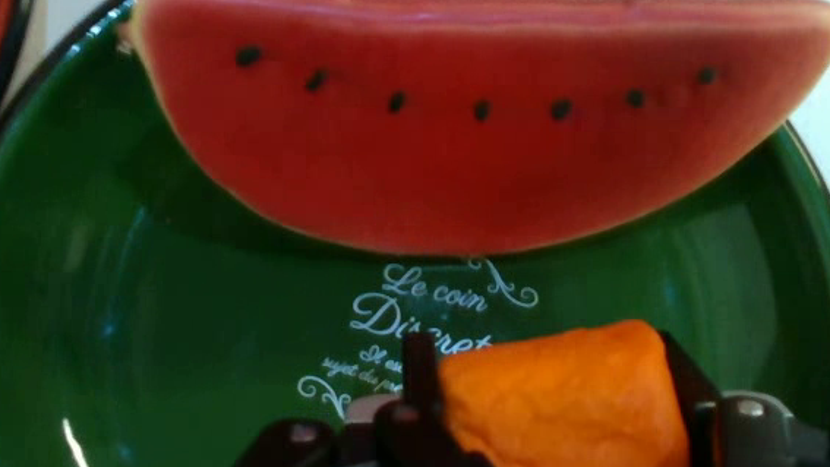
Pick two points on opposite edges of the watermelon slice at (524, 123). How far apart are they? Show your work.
Real span ≈ 13.7 cm
Edge pixels: (164, 110), (770, 132)
Span in pixels = √((770 − 164)² + (132 − 110)²) = 606 px
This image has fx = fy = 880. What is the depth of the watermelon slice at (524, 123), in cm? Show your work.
Depth = focal length × real span / span in pixels = 880 × 13.7 / 606 = 19.9 cm
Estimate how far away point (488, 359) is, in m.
0.16
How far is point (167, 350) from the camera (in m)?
0.23
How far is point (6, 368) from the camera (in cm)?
21.3
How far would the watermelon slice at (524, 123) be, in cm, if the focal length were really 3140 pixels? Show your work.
Depth = focal length × real span / span in pixels = 3140 × 13.7 / 606 = 71.0 cm
